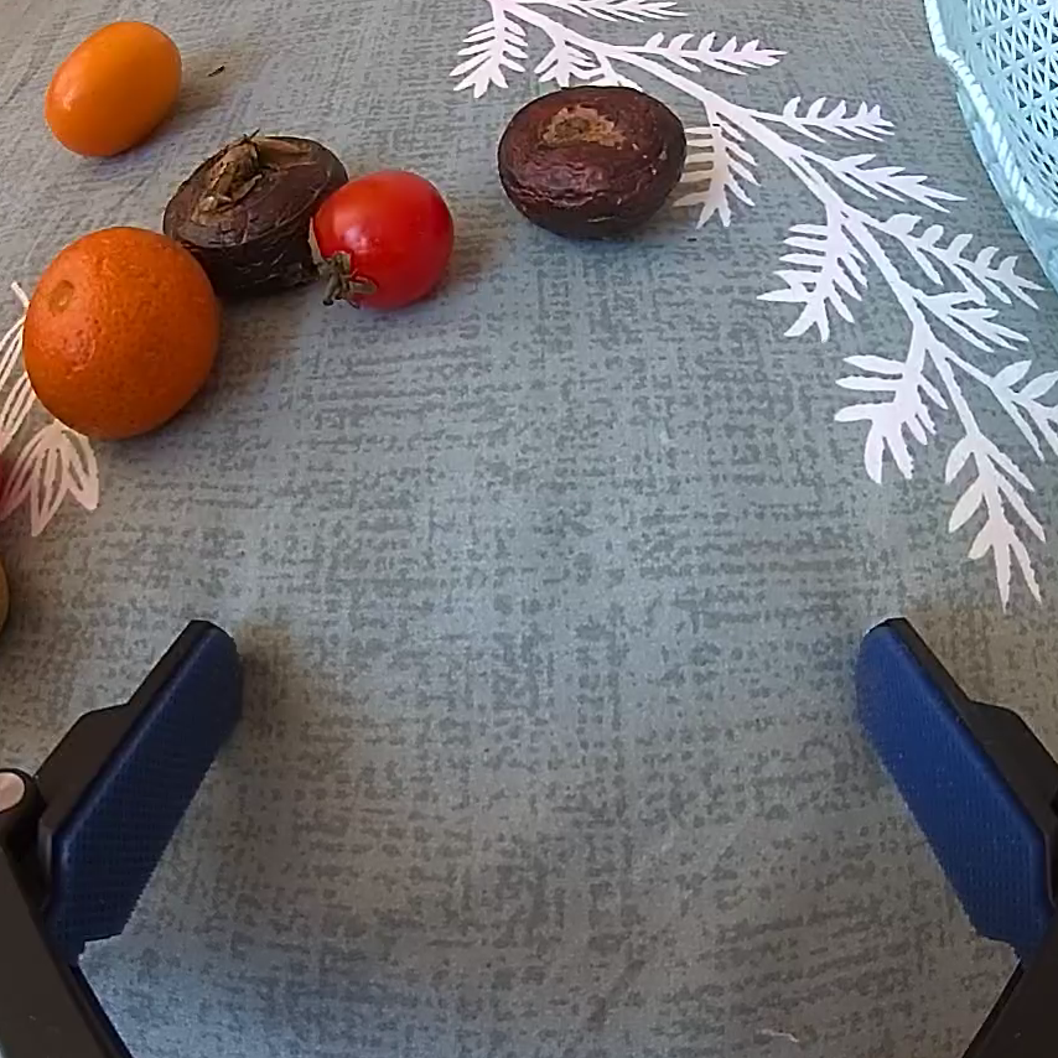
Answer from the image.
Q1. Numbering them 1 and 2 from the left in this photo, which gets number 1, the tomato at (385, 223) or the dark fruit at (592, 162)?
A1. The tomato.

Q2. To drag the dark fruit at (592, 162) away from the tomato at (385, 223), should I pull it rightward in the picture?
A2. Yes.

